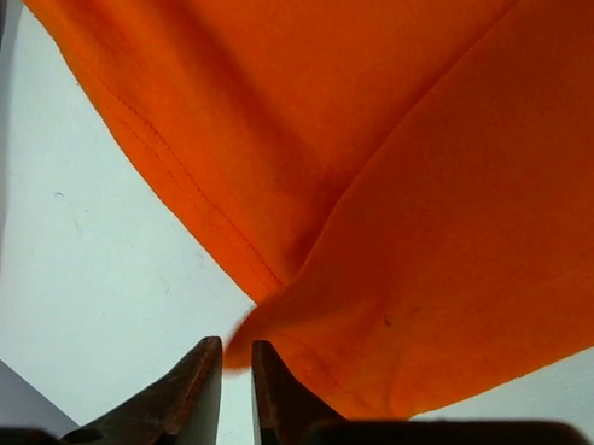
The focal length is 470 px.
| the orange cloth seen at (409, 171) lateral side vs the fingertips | Right |
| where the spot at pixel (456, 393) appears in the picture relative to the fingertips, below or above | Below |
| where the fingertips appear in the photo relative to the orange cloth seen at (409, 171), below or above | Below |
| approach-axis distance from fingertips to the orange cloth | 0.036 meters |
